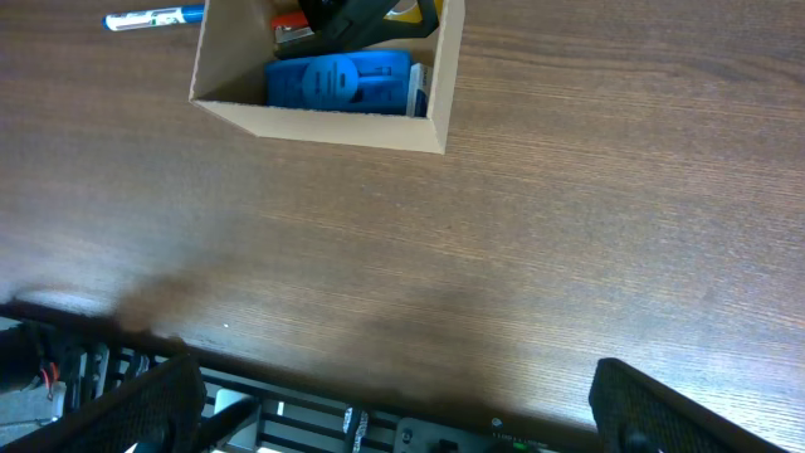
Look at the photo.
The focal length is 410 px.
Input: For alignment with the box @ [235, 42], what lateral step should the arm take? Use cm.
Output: Left 14.7 cm
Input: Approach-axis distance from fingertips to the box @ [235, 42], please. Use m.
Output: 0.321 m
